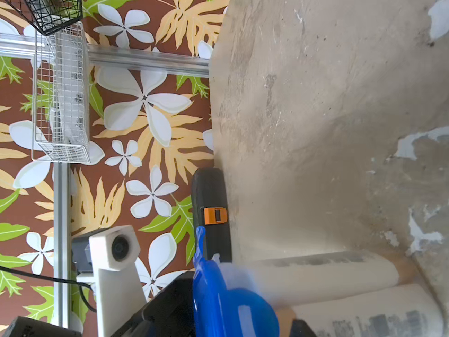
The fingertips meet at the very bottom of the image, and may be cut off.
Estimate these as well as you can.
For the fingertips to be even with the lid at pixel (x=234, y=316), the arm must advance 15 mm.
